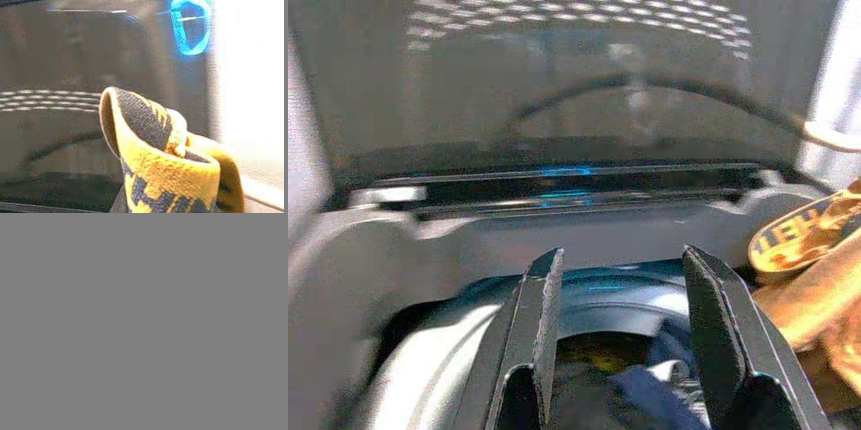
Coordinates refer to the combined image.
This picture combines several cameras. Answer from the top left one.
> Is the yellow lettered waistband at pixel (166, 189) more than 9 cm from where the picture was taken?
Nope
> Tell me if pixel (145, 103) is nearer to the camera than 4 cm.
Nope
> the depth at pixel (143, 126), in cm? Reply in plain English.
The estimated depth of pixel (143, 126) from the camera is 6.6 cm.
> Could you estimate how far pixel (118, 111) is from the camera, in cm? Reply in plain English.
Measured from the camera, pixel (118, 111) is 6.7 cm away.
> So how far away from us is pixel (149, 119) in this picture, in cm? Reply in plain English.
Relative to the camera, pixel (149, 119) sits at a depth of 6.8 cm.
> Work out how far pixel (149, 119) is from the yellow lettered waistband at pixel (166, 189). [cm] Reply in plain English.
The segment joining pixel (149, 119) and the yellow lettered waistband at pixel (166, 189) has a length of 1.9 cm.
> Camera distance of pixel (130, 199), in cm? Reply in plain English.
The estimated depth of pixel (130, 199) from the camera is 5.9 cm.
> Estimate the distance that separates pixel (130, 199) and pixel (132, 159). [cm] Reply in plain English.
The real-world distance between pixel (130, 199) and pixel (132, 159) is approximately 0.9 cm.
